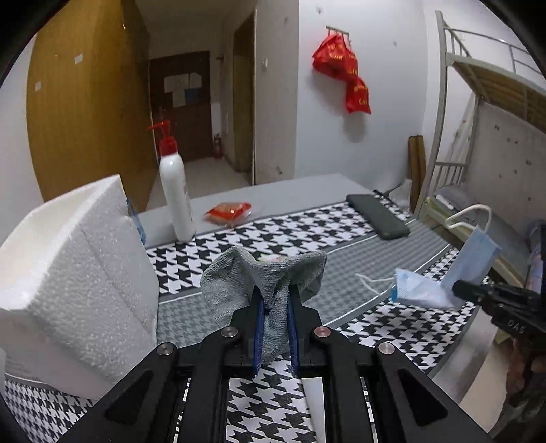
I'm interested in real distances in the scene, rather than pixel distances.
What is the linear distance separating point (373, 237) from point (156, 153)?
12.539 ft

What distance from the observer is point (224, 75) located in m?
2.436

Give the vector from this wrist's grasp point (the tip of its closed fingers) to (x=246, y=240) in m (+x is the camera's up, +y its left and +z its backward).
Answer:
(0.029, 0.047, -0.214)

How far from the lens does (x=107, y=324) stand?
10.3cm

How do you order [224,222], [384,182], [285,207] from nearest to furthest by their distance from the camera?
1. [224,222]
2. [285,207]
3. [384,182]

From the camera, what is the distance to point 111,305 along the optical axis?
11.7cm

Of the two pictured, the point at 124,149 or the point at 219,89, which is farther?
the point at 219,89

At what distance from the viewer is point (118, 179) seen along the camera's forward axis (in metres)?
0.166

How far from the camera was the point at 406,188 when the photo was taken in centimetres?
179.4

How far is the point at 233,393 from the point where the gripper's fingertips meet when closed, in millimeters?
120

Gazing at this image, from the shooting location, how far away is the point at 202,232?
0.362m

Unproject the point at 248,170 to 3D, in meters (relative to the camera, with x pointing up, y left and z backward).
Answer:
(0.928, 0.368, -2.808)

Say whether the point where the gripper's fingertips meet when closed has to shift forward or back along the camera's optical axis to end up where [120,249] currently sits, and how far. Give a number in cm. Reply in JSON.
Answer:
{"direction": "forward", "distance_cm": 2.5}

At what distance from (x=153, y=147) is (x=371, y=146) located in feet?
10.499

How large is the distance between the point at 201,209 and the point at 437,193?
1519mm

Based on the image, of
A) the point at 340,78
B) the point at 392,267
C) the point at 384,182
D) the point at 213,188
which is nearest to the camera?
the point at 392,267

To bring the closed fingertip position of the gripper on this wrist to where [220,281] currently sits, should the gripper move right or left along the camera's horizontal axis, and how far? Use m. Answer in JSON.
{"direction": "left", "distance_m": 0.029}

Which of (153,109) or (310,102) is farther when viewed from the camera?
(153,109)

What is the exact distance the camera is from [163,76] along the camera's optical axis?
233.3 centimetres

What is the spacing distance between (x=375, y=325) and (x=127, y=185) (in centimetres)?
193.6

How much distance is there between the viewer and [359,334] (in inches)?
8.08

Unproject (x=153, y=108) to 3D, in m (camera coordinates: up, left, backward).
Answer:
(2.156, 2.029, -2.602)

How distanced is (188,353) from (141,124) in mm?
3031

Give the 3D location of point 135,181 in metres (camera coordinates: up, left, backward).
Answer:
(0.559, 1.387, -1.704)

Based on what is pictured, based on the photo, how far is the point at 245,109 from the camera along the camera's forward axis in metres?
2.316

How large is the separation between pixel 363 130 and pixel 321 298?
161.9cm

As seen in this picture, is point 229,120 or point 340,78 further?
point 229,120
